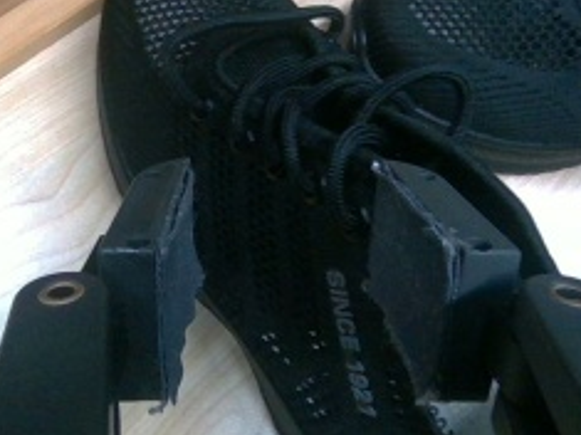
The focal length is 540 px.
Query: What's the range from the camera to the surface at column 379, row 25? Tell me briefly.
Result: Roughly 217 mm.
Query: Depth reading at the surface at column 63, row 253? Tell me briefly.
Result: It's roughly 216 mm from the lens.
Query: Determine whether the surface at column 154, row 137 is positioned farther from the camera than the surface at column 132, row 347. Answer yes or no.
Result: yes
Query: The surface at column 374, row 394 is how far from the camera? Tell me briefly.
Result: Close to 149 mm.
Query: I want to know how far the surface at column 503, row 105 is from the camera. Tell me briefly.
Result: About 221 mm.
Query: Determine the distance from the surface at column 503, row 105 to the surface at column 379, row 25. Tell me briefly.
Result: Straight line: 58 mm.
